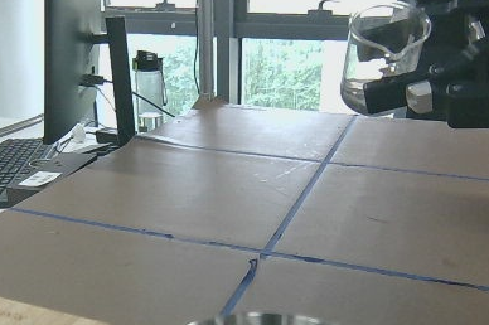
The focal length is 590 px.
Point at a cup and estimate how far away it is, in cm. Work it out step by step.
Location: (387, 35)
Endpoints: (346, 53), (417, 62)
Apparent size = √((417 − 346)² + (62 − 53)²) = 72 px
True size ≈ 4.5 cm
Distance = focal length × true size ÷ apparent size = 590 × 4.5 ÷ 72 = 36.9 cm
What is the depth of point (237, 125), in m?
1.328
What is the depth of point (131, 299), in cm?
64.5
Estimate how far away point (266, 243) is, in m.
0.772
